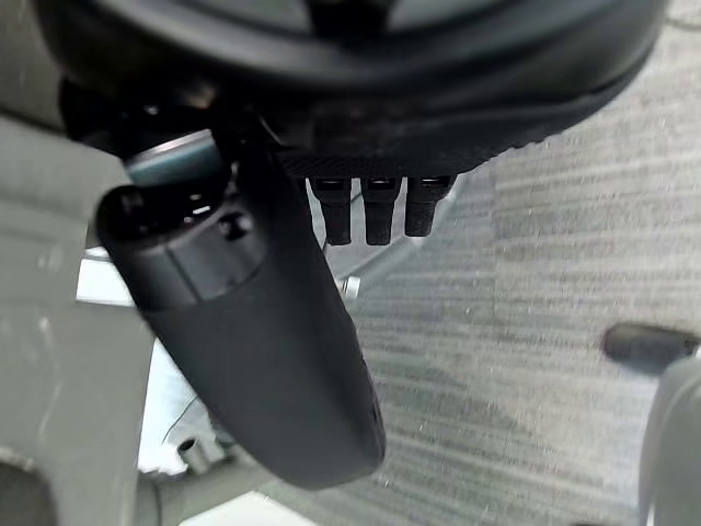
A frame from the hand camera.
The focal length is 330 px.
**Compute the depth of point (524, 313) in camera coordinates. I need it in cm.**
About 57.8 centimetres

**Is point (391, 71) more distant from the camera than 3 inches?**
No

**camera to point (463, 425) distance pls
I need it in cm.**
About 61.6 centimetres

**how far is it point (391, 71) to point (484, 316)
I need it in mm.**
About 626 millimetres

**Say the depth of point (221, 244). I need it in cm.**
About 4.6 centimetres

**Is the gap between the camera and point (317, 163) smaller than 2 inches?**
No

